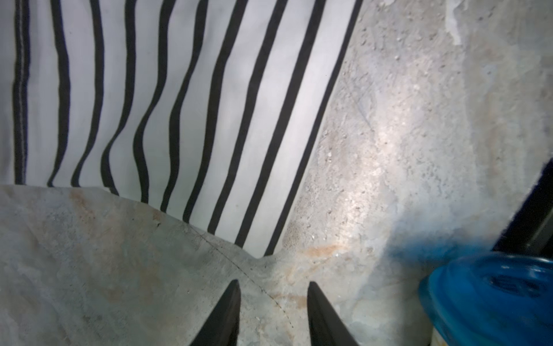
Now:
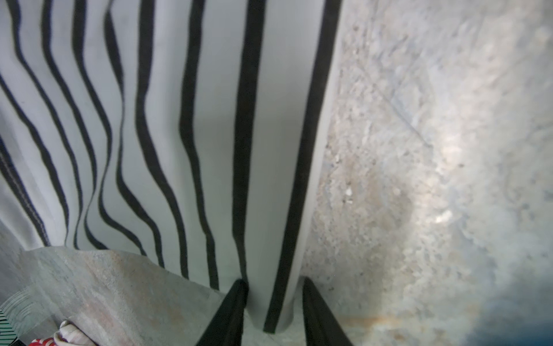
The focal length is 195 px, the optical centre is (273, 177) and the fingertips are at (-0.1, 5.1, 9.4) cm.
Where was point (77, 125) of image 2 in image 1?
[126, 68]
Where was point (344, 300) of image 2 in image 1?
[316, 234]
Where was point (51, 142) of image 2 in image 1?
[78, 76]
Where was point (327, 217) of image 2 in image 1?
[314, 171]
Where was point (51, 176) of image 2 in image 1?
[61, 108]
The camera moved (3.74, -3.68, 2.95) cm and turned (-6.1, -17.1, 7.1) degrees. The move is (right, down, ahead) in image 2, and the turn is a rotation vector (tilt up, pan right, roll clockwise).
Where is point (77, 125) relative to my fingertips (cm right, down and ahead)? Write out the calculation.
Match in image 1: (126, 68)
Lens distortion: small
Without the rotation = (126, 68) rotated by (6.1, 17.1, -7.1) degrees = (186, 74)
Disparity in x = 186 - 77 = 109 px
Pixels from centre = 186 - 273 = -87 px
Depth = (focal length * move right - pixels from centre * move ahead) / disparity = (195 * 3.74 - (-87) * 2.95) / 109 = (729.3 - (-256.65)) / 109 = 985.95 / 109 = 9.0 cm
Right of the camera = (x - centre x) * depth / focal length = (77 - 273) * 9.0 / 195 = -9.0 cm
Down from the camera = (y - centre y) * depth / focal length = (125 - 177) * 9.0 / 195 = -2.4 cm
From the fingertips = (right, down, depth) - fingertips = (-9.0, -2.4, 9.0) - (-0.1, 5.1, 9.4) = (-8.9, -7.5, -0.4) cm
Between the fingers? no
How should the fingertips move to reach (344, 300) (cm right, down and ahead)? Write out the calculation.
Match in image 1: (316, 234)
Lens distortion: small
Without the rotation = (316, 234) rotated by (6.1, 17.1, -7.1) degrees = (388, 208)
Disparity in y = 208 - 300 = -92 px
Pixels from centre = 208 - 177 = 31 px
Depth = (focal length * move down - pixels from centre * move ahead) / disparity = (195 * (-3.68) - 31 * 2.95) / (-92) = (-717.6 - 91.45) / (-92) = -809.05 / (-92) = 8.8 cm
Right of the camera: about 3.2 cm
Down from the camera: about 5.2 cm
From the fingertips = (right, down, depth) - fingertips = (3.2, 5.2, 8.8) - (-0.1, 5.1, 9.4) = (3.3, 0.1, -0.6) cm
Between the fingers? maybe
